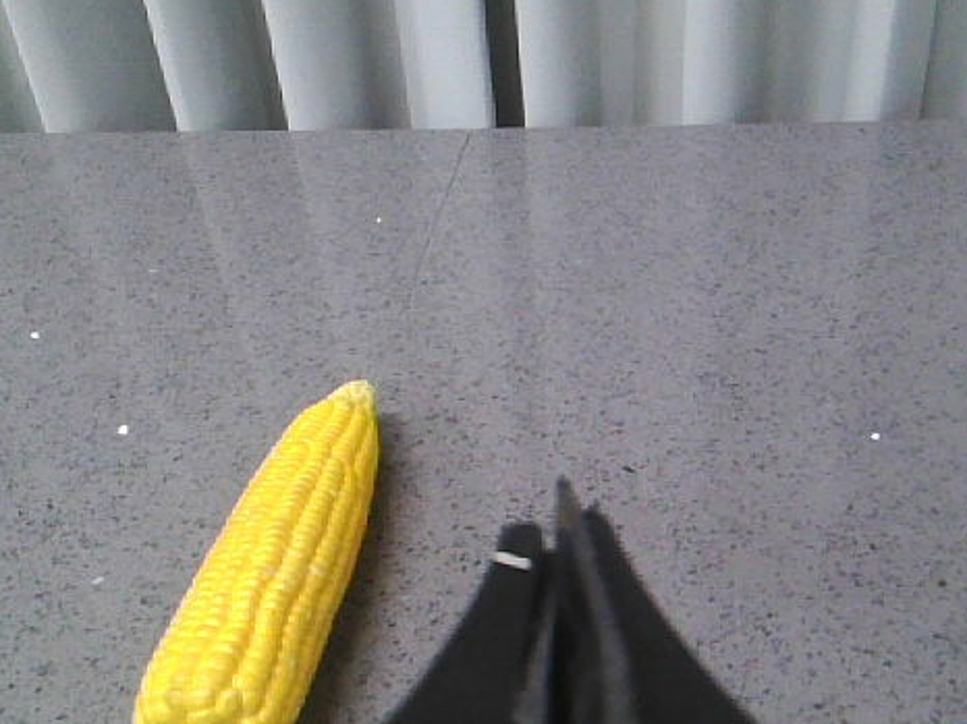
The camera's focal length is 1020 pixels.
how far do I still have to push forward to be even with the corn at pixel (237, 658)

14.9 cm

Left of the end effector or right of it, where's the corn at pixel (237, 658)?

left

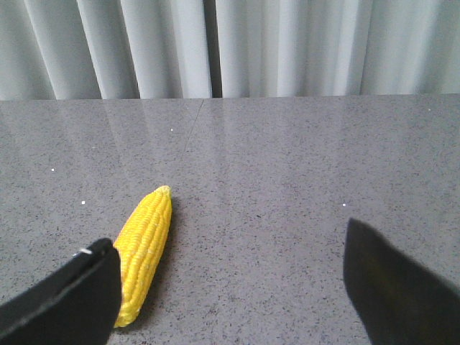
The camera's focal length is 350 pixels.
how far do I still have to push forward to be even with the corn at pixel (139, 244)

19.0 cm

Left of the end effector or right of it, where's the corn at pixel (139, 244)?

left

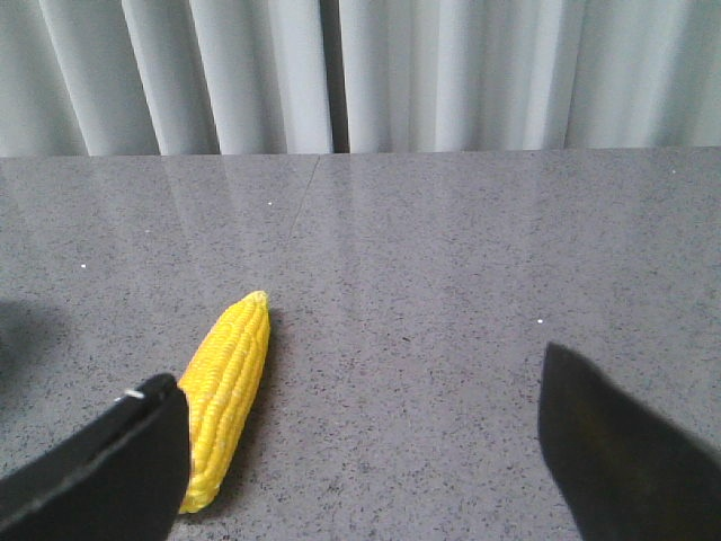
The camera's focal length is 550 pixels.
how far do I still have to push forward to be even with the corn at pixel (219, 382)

19.0 cm

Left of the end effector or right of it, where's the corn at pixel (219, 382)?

left

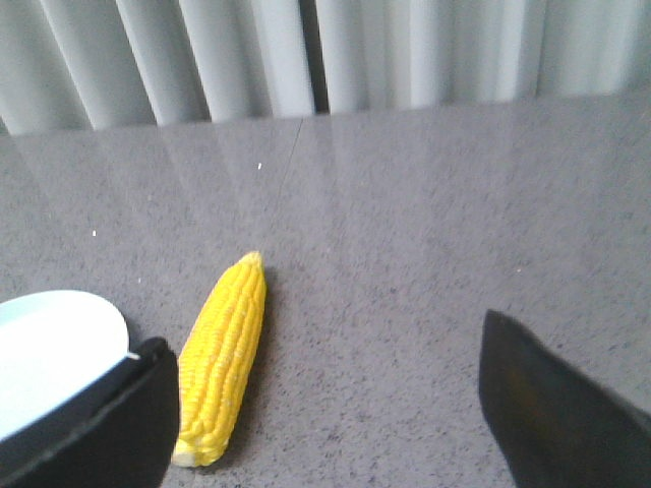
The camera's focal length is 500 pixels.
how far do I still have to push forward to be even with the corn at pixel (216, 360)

17.1 cm

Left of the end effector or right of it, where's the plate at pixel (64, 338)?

left

